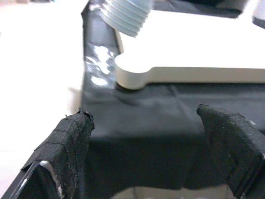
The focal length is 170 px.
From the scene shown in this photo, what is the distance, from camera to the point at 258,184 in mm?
63

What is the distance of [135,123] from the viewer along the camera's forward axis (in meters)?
0.23

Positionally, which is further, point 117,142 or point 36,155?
point 117,142

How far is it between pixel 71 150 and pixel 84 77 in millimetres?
238

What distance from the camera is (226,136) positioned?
7.6 centimetres

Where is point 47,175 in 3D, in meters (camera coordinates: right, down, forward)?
(-0.031, 0.027, 0.061)

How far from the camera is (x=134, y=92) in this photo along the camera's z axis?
0.877 feet

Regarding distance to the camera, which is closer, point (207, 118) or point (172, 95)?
point (207, 118)

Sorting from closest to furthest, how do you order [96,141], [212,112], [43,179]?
[43,179] < [212,112] < [96,141]

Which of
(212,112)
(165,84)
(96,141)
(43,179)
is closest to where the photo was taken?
(43,179)

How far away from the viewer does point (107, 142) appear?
20.4 centimetres

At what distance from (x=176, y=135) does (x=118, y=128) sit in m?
0.08

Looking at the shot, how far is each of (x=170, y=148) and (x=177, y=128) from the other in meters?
0.03

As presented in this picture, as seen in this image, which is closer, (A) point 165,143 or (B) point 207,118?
(B) point 207,118

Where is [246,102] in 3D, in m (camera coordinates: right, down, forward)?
(0.184, 0.004, 0.274)

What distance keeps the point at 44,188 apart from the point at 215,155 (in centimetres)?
8.0

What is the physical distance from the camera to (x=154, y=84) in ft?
0.94

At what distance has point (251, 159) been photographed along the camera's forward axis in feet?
0.20

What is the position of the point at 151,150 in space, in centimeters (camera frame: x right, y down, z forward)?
(2.2, 6.4, 21.2)

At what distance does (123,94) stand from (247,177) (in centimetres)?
21.4

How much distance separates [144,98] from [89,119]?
17.1 centimetres

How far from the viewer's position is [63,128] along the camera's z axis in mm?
75

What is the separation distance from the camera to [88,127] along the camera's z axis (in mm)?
92
